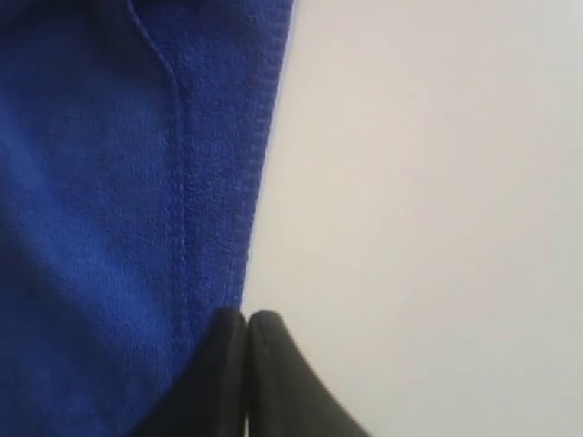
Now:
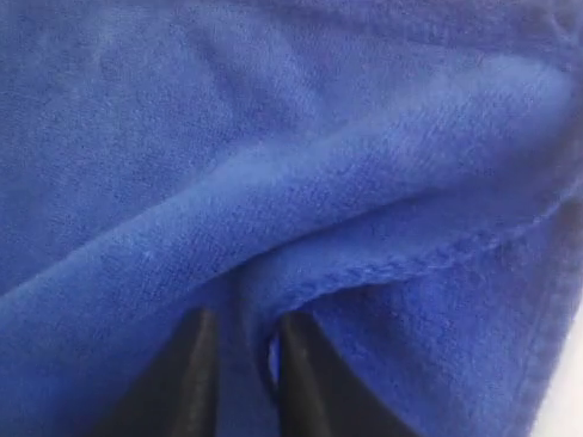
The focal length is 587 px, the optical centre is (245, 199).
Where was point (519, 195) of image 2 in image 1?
out of view
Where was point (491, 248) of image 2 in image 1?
out of view
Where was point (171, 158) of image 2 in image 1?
out of view
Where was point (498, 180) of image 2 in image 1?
out of view
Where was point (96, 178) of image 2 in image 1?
out of view
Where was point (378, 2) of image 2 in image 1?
out of view
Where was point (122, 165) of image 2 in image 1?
out of view
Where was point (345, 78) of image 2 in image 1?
out of view
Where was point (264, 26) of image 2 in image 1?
out of view
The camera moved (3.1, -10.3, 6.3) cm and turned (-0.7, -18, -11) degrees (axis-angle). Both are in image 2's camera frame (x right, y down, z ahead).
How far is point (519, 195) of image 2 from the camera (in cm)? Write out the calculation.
Match in image 1: out of view, so can't triangulate
Depth by eye ≈ 12.7 cm
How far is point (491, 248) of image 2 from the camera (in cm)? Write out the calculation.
Match in image 1: out of view, so can't triangulate
Depth by eye ≈ 12.8 cm
